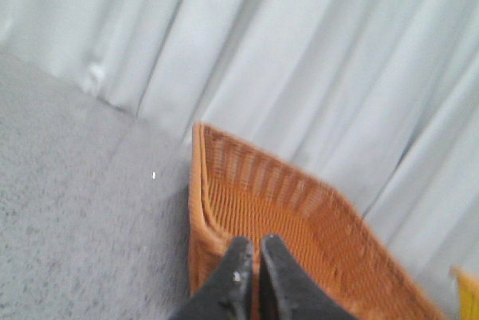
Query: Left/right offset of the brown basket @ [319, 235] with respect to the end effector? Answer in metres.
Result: For the brown basket @ [319, 235]: 0.090m right.
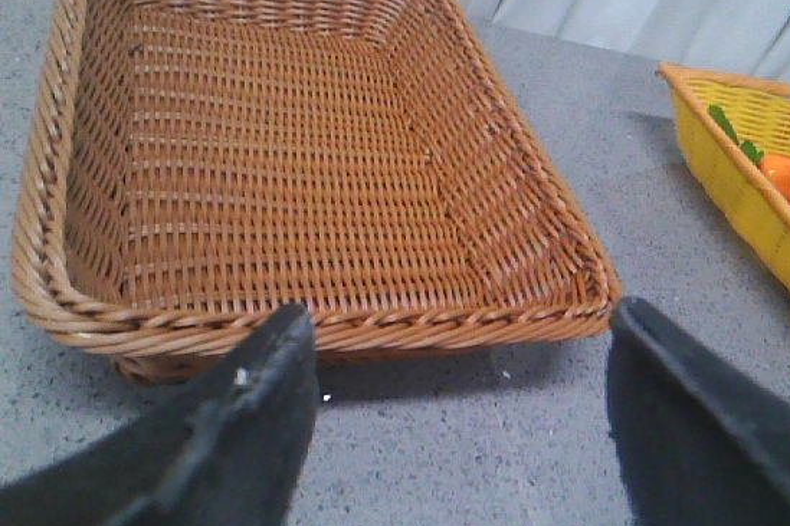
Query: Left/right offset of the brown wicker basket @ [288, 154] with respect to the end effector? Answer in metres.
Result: For the brown wicker basket @ [288, 154]: 0.092m left.
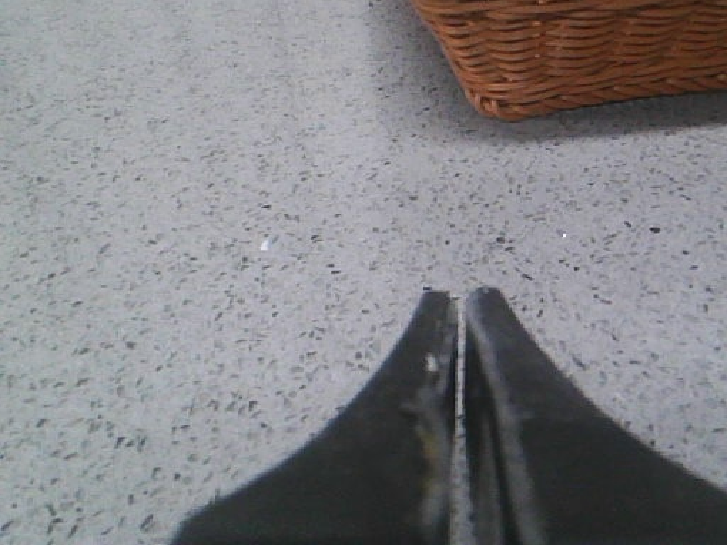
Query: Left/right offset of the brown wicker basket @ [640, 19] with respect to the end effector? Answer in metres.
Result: For the brown wicker basket @ [640, 19]: 0.060m right.
